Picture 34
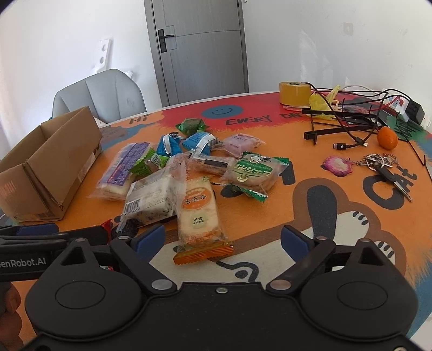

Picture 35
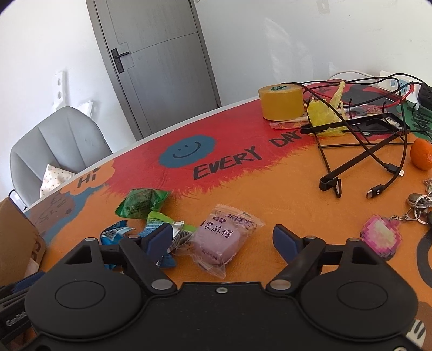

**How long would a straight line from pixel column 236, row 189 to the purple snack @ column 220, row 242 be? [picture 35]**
My estimate is 8.5 centimetres.

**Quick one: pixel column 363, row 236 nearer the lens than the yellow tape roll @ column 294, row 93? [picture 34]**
Yes

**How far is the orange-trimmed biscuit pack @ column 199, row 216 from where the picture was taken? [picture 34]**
17.0 centimetres, roughly.

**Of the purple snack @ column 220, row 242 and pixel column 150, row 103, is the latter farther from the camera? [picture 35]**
Yes

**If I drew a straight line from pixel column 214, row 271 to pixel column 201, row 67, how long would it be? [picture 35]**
Straight line: 181.9 centimetres.

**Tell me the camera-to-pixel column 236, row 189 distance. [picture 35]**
22.2 centimetres from the camera.

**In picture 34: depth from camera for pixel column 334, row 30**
Estimated at 57.4 centimetres.

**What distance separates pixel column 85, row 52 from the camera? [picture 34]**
Somewhere near 126.9 centimetres.

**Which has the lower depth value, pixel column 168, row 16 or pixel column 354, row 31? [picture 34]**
That would be pixel column 354, row 31.

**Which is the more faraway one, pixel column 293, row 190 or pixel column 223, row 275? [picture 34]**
Farther: pixel column 293, row 190

